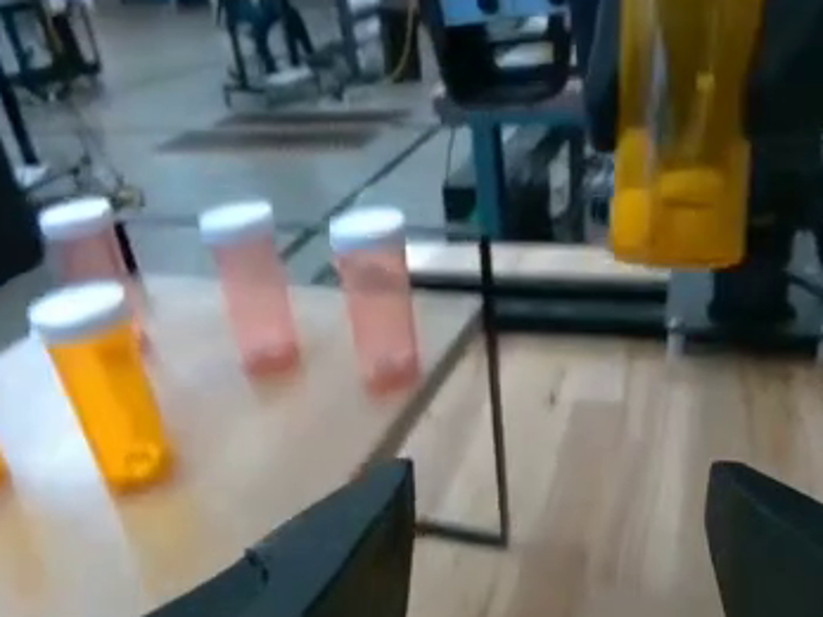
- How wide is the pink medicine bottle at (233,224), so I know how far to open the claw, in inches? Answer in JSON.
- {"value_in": 0.9}
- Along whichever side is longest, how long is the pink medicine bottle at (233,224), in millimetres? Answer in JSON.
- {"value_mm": 66}
